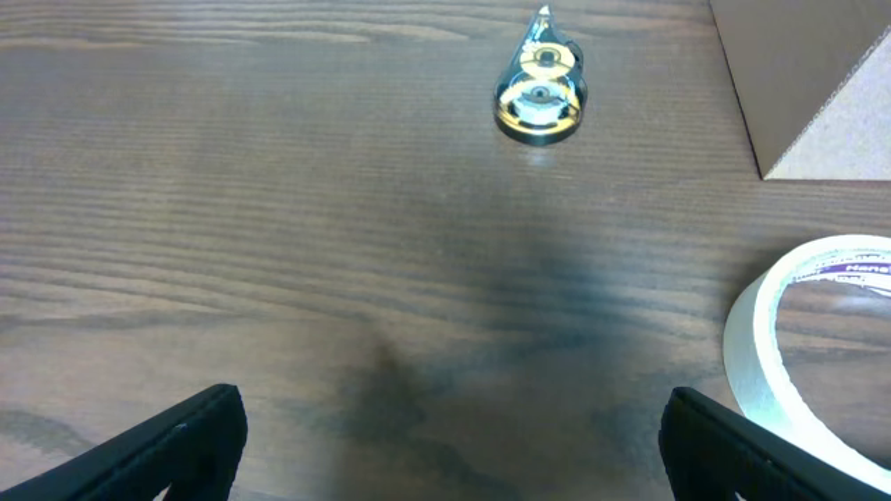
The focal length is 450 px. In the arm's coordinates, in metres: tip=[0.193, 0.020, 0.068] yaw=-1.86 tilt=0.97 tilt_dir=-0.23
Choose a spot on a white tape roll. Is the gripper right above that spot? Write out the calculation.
White tape roll: at (845, 258)
Going straight down, the gripper lands at: (465, 449)
Gap right in the image ≈ 0.143 m
Gap up in the image ≈ 0.063 m
Image right, in the arm's axes = (cos(yaw), sin(yaw)) = (cos(-1.86), sin(-1.86)) = (-0.285, -0.958)
Image up, in the arm's axes = (-sin(yaw), cos(yaw)) = (0.958, -0.285)
Move = gap right · image right + gap up · image up = 0.143 · (-0.285, -0.958) + 0.063 · (0.958, -0.285) = (0.020, -0.155) m
Target = tip + move = (0.193, 0.020) + (0.020, -0.155) = (0.213, -0.135) m
Distance to move = √(0.020² + (-0.155)²) = 0.156 m
Lined up (within 0.02 m)? 0.156 ≥ 0.02, so no
